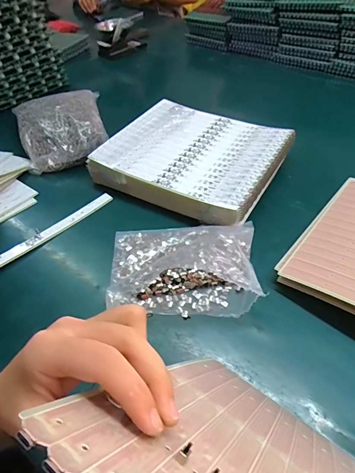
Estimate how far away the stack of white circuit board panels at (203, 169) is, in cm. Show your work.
Edges: (93, 151), (263, 191)
Actual size ≈ 31.4 cm
Size in the image = √((263 - 93)² + (191 - 151)²) = 175 px
Focal length ≈ 350 px
Depth = focal length · actual size / size in the image = 350 · 31.4 / 175 = 62.8 cm
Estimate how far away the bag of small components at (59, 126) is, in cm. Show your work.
Edges: (20, 142), (102, 121)
Actual size ≈ 17.4 cm
Size in the image = √((102 - 20)² + (142 - 121)²) = 85 px
Depth = focal length · actual size / size in the image = 350 · 17.4 / 85 = 71.6 cm
